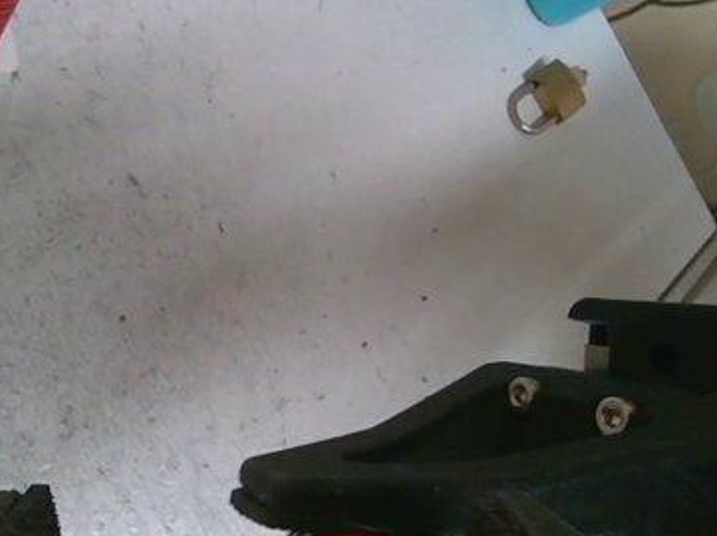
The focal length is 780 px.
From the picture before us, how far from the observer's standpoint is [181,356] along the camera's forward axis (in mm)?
328

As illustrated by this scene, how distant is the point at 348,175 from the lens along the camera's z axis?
410mm

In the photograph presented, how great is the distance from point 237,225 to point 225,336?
0.176 ft

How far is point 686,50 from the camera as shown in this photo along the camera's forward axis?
0.650 metres

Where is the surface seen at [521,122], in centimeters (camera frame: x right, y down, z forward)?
(10.2, -9.3, 51.0)

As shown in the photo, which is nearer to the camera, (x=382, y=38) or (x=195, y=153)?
(x=195, y=153)

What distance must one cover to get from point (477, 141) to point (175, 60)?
0.658 feet

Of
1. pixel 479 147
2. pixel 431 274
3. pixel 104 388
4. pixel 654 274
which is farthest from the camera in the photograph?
pixel 654 274

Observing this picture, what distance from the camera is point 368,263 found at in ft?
1.328

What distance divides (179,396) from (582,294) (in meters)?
0.290

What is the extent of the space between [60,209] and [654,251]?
0.426m

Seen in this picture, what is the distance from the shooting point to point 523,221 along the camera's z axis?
493mm

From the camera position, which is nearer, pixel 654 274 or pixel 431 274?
pixel 431 274

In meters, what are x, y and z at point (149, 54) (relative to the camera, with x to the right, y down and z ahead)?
(-0.097, -0.100, 0.352)

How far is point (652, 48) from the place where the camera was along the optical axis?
26.15 inches

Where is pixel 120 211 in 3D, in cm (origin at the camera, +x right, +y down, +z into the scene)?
(-10.3, -2.4, 32.5)

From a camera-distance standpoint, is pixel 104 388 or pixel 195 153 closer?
pixel 104 388

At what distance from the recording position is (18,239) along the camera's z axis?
0.968 feet

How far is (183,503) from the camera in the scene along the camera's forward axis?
1.028 feet

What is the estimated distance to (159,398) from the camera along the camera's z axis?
317 millimetres

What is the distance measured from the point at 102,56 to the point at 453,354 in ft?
0.776

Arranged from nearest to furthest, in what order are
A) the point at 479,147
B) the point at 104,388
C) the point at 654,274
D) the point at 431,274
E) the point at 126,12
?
1. the point at 104,388
2. the point at 126,12
3. the point at 431,274
4. the point at 479,147
5. the point at 654,274

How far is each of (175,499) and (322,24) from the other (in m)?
0.260
